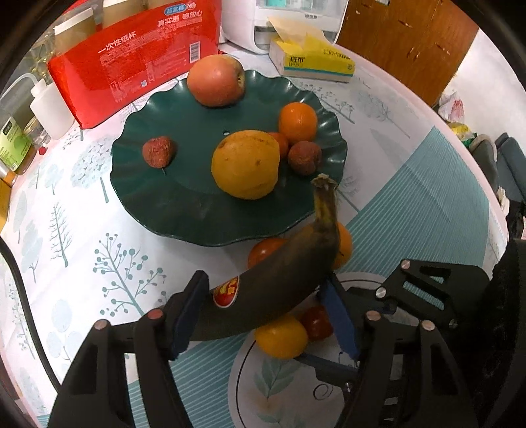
Q: Where would you grab the scalloped green plate near <184, 211>, its right or left side, to pull it in toward the middle of the image?
A: right
Q: With y measured downward from the top of the image, whose center has the lower y number, the big yellow citrus near <245, 165> or the darkened banana near <279, 280>?
A: the big yellow citrus
